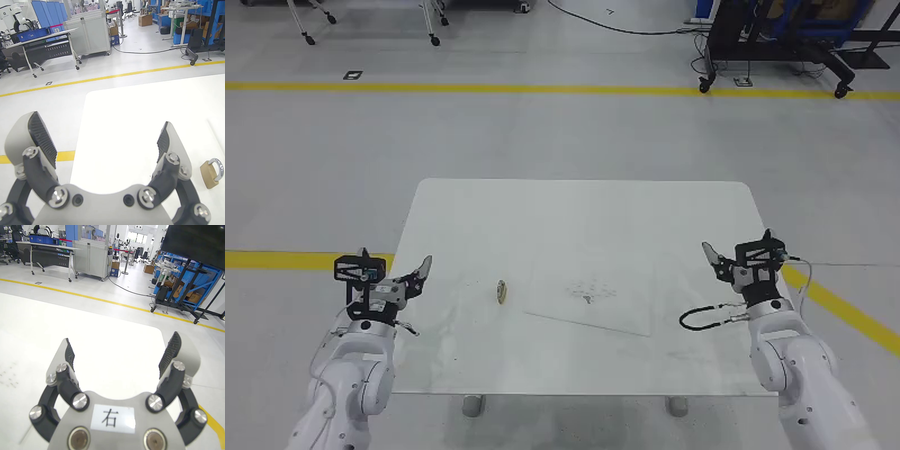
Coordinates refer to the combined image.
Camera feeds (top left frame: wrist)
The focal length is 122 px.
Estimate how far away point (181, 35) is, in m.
2.537
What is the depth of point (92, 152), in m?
0.326
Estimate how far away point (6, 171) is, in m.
1.155
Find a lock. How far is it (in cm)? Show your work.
Pixel: (210, 174)
Opposite edges: (208, 160), (217, 184)
Span in the image = sqrt((217 - 208)**2 + (184 - 160)**2) = 26 px
Actual span ~ 4.4 cm
Distance from the camera = focal length * actual span / span in the image = 122 * 4.4 / 26 = 20.6 cm
